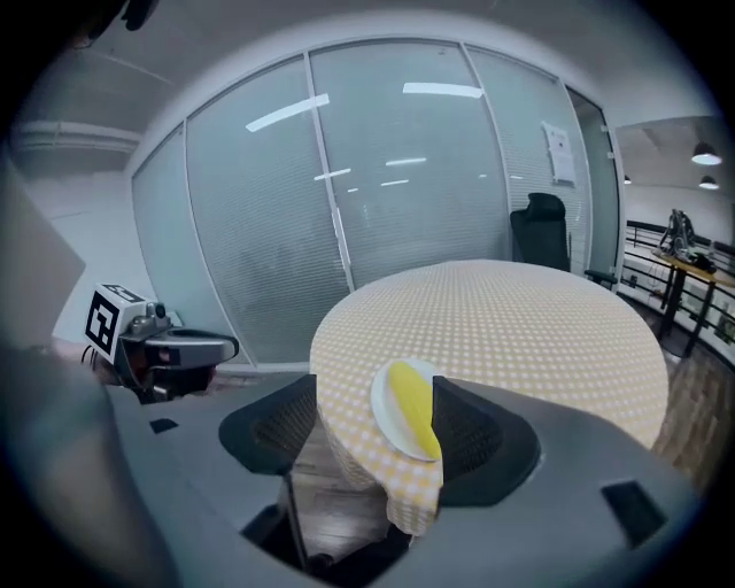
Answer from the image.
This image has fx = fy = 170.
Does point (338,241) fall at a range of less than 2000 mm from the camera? yep
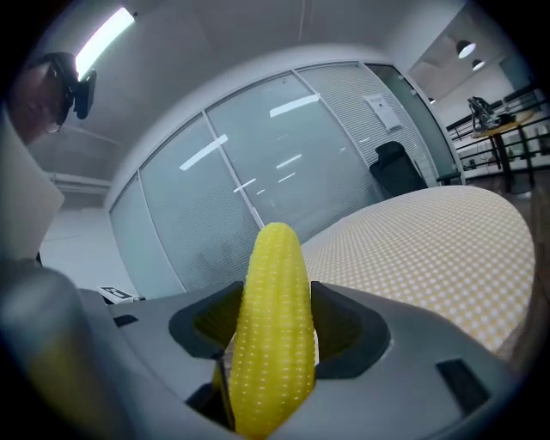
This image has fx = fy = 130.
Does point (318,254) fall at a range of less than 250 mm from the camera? nope
